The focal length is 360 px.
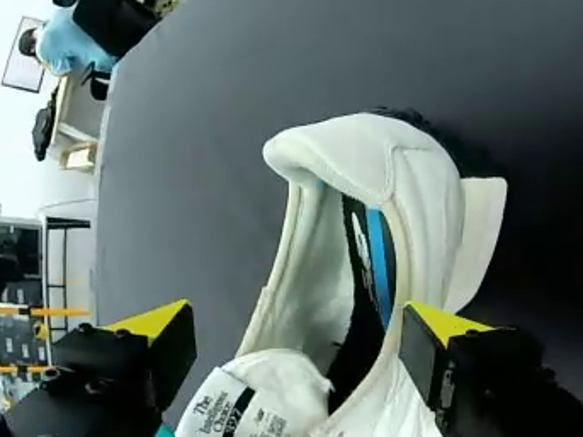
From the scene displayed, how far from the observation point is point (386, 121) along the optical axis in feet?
0.440

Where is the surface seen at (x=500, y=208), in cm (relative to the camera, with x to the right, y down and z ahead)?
(10.9, -0.2, 16.6)

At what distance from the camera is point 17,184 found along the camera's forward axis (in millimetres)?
2233

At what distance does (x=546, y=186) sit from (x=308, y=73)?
0.204m

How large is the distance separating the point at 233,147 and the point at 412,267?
26.3 centimetres

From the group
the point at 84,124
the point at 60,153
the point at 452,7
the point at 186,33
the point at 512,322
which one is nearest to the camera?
the point at 512,322

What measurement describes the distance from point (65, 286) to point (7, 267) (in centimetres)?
109.7

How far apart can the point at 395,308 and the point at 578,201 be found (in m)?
0.113

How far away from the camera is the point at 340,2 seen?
257 mm

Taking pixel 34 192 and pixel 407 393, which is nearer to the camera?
pixel 407 393

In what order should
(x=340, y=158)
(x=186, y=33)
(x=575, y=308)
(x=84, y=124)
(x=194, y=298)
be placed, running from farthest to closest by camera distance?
(x=84, y=124) → (x=186, y=33) → (x=194, y=298) → (x=575, y=308) → (x=340, y=158)

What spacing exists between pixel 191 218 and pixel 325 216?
270 millimetres

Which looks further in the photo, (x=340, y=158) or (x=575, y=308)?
(x=575, y=308)

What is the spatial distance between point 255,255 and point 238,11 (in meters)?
0.282

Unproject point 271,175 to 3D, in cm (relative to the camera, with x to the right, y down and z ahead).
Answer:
(-1.8, -3.6, 30.8)

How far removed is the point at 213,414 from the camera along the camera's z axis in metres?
0.138

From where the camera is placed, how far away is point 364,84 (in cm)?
24.0

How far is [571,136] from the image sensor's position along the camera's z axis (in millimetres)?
141

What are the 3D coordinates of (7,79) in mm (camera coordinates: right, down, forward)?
(-2231, -982, 1986)

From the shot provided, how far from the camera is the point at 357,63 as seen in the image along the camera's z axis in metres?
0.244

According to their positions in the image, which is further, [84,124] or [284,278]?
[84,124]

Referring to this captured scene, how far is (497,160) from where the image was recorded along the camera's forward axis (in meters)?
0.174

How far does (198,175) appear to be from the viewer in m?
0.403
